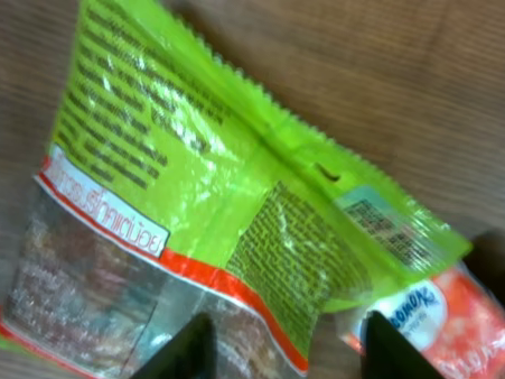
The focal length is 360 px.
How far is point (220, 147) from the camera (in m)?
0.105
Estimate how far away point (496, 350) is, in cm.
13.5
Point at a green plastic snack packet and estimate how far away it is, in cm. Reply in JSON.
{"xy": [212, 213], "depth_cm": 11.0}
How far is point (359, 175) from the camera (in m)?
0.116
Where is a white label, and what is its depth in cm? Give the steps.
Pixel: (117, 218)
Edge pixels: (50, 163), (162, 251)
Size in the image = sqrt((162 - 50)**2 + (251 - 163)**2) = 142 px
Actual size ~ 4.8 cm
Depth = focal length * actual size / size in the image = 360 * 4.8 / 142 = 12.2 cm
